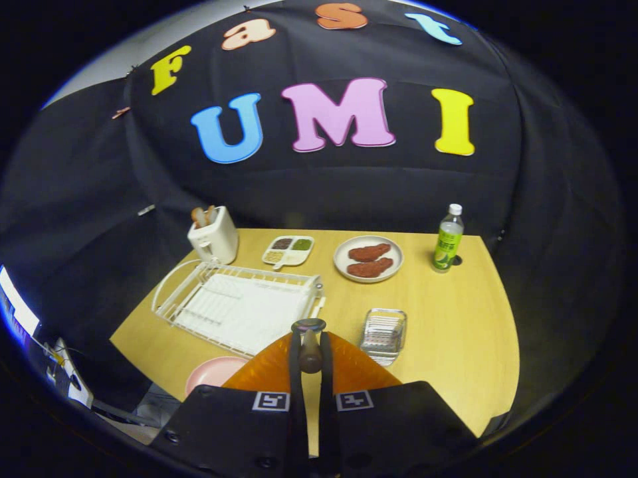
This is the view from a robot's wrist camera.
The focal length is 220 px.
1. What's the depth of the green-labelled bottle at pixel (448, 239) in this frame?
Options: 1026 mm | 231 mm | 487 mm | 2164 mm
487 mm
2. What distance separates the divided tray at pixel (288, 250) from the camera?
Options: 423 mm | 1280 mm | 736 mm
736 mm
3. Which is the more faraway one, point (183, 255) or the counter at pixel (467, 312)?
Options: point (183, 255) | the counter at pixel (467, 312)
point (183, 255)
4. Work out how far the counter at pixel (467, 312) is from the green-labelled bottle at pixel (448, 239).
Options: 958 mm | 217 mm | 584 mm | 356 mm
217 mm
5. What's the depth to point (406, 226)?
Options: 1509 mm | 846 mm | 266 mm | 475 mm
846 mm
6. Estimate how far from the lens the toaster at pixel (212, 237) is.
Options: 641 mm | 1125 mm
641 mm
